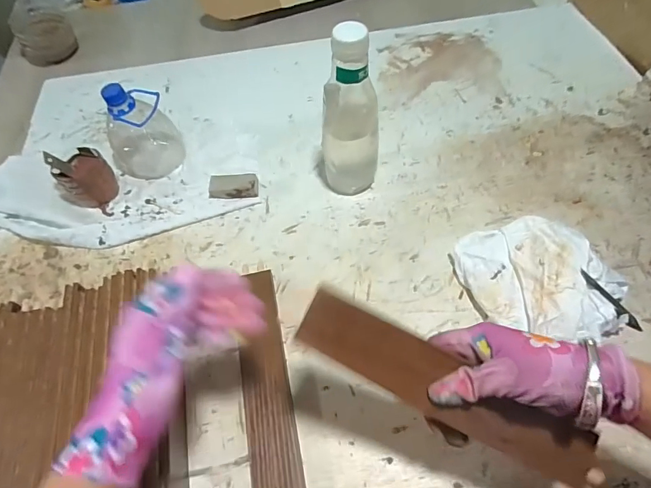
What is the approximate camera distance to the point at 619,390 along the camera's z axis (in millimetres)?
273

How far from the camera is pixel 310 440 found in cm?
42.6

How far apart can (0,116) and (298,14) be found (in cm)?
61.5

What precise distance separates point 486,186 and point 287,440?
1.432 ft

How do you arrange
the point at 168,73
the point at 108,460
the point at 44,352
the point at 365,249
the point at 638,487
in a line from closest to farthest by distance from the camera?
the point at 108,460
the point at 638,487
the point at 44,352
the point at 365,249
the point at 168,73

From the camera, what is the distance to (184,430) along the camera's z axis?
438mm

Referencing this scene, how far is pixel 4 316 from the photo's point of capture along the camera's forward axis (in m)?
0.473

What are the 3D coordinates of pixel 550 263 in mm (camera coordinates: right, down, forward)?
(262, 22, 470)

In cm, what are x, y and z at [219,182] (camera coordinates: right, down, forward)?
(-15.6, -9.0, 59.4)

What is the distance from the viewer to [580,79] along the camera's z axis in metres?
0.696

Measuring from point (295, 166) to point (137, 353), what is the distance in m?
0.421

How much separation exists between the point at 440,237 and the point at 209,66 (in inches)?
22.18

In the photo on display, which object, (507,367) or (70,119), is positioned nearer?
(507,367)

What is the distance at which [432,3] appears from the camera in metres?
0.857

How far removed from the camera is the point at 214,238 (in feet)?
1.886

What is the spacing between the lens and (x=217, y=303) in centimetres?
32.7

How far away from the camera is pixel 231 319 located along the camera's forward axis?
336 mm

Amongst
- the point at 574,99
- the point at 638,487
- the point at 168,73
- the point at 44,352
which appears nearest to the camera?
the point at 638,487

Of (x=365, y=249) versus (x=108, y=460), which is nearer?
(x=108, y=460)

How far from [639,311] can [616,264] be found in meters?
0.070

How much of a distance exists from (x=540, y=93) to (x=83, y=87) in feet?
2.702

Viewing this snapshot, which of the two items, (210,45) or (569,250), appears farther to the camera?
(210,45)

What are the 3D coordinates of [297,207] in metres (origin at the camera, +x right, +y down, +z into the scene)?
(-0.041, -0.053, 0.592)
